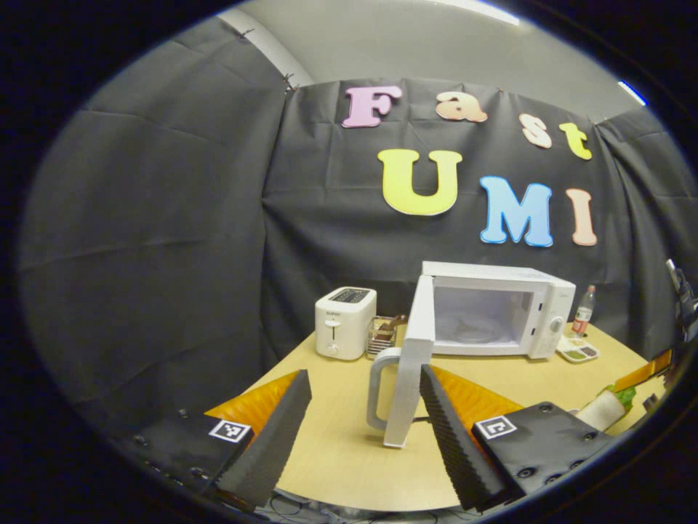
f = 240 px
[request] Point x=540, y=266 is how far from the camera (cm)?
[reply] 80.1 cm.
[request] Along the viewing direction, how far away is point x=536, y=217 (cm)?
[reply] I'd estimate 77.9 cm.
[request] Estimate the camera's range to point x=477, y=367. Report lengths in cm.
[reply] Close to 52.4 cm.
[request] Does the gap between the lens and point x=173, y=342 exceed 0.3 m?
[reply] yes
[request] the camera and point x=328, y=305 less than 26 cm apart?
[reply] no
